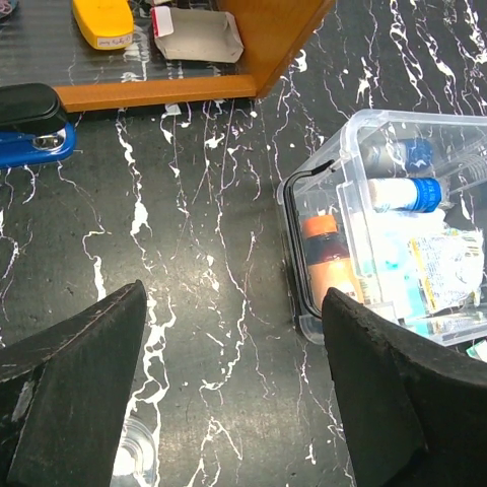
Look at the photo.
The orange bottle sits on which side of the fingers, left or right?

Right.

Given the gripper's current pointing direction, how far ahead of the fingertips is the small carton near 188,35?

0.291 metres.

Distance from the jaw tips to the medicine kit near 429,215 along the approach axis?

0.215 metres.

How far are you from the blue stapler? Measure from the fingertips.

0.209 metres.

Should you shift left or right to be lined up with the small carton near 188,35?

Left.

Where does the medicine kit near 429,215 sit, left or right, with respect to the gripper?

Right.

